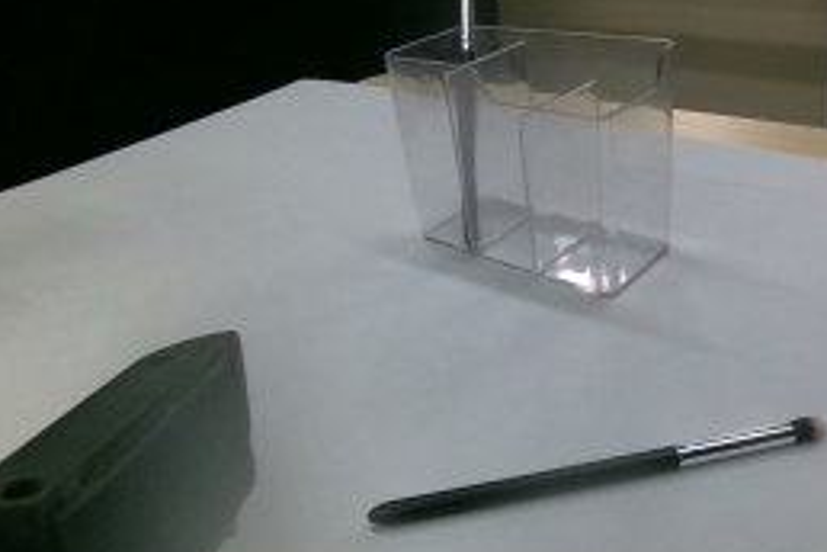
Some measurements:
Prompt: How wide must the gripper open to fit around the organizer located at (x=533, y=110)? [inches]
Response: 5.2 in.

